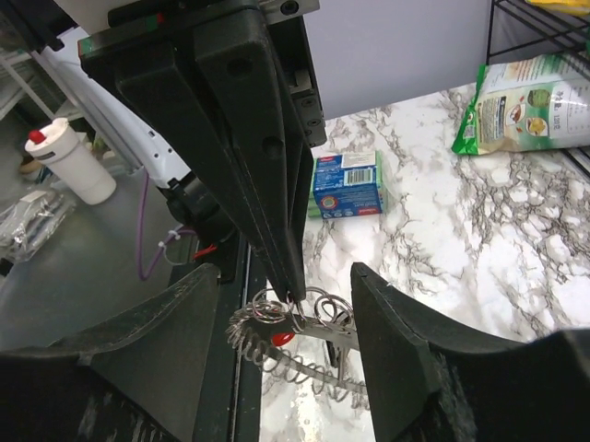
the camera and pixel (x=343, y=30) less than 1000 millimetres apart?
yes
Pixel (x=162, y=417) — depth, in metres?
0.086 metres
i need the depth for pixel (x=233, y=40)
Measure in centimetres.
10.5 centimetres
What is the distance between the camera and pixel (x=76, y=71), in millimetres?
398 millimetres
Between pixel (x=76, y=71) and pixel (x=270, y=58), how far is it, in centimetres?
39.2 centimetres
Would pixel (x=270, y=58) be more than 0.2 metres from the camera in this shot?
no
